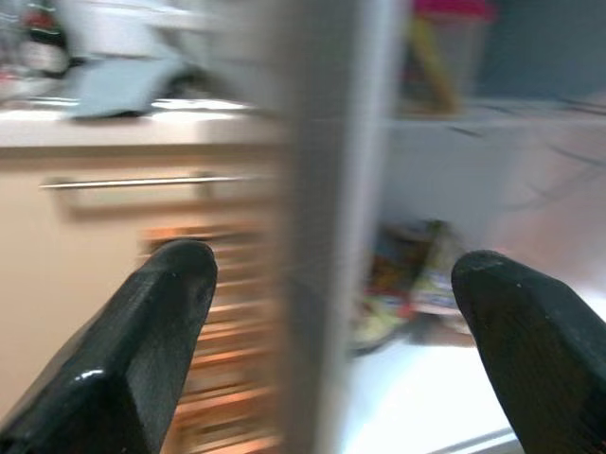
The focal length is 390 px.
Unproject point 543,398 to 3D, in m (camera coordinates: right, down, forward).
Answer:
(0.041, 0.030, 0.066)

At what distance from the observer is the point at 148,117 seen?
493 mm

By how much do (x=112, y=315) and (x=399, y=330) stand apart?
0.297 meters

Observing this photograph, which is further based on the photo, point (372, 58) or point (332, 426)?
point (332, 426)

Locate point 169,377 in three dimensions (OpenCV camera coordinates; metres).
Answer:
(-0.026, 0.029, 0.073)

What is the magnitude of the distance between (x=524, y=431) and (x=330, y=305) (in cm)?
8.8

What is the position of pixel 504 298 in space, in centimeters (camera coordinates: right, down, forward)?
(4.0, 1.5, 7.9)

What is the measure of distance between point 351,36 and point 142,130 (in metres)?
0.455

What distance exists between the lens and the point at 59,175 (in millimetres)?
501

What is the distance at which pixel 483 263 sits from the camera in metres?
0.091

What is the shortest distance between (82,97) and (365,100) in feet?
1.579

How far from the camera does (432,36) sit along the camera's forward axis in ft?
0.732

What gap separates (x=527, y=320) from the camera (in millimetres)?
71

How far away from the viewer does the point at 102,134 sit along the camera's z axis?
484 mm

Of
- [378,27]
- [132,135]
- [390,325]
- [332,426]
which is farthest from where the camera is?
[132,135]

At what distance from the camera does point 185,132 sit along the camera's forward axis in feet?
1.692

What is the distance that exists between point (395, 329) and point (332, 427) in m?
0.138

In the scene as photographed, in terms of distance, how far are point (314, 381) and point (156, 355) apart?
0.122 metres

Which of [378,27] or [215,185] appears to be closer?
[378,27]

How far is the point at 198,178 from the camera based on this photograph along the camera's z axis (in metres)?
0.553

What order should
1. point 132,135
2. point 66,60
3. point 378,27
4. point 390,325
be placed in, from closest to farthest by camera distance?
point 378,27, point 390,325, point 132,135, point 66,60

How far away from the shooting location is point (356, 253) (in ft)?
0.484
